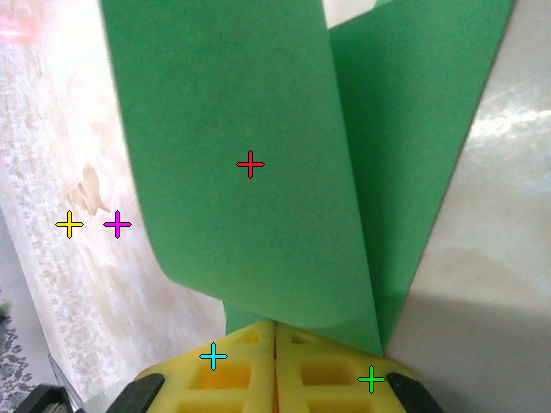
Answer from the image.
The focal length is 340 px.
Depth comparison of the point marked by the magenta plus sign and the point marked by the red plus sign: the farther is the point marked by the magenta plus sign.
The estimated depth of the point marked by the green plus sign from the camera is 62 millimetres.
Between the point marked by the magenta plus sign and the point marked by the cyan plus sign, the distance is 117 millimetres.
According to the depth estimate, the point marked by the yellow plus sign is 240 millimetres from the camera.
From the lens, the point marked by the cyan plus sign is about 70 millimetres away.
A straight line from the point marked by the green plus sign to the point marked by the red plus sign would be 45 millimetres long.
